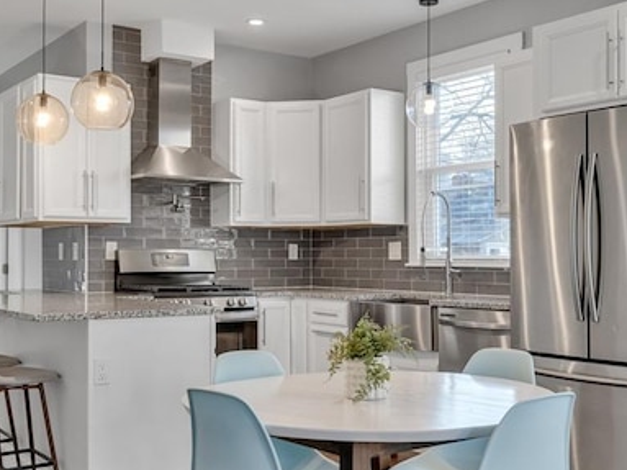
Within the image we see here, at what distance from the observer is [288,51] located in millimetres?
6670

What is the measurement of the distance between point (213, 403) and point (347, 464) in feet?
1.26

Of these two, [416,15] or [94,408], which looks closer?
[94,408]

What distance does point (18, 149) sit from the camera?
18.5ft

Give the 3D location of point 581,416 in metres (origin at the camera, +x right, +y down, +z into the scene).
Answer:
(1.18, 0.80, 3.73)

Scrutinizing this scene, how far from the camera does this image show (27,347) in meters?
4.57

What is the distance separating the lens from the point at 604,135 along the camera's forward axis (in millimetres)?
3713

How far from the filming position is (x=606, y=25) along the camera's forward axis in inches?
154

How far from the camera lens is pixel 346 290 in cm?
632

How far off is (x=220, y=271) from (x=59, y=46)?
6.51 ft

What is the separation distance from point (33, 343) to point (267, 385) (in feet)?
6.93

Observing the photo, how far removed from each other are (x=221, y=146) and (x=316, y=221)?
876 mm

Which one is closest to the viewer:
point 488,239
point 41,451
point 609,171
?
point 609,171

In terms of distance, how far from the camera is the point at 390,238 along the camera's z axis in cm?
610

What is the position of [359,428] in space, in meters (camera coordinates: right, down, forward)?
(0.12, 0.49, 2.13)

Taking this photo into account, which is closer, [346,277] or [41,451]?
[41,451]

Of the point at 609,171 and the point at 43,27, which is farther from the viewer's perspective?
the point at 43,27

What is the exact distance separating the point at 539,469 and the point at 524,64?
10.9 feet

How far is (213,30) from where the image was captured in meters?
6.01

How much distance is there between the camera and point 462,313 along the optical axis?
4.50m

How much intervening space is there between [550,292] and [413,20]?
2.59m

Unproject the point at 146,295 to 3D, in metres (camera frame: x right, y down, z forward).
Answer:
(-1.07, 0.39, 5.44)

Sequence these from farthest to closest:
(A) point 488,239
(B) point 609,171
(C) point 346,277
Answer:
(C) point 346,277 → (A) point 488,239 → (B) point 609,171
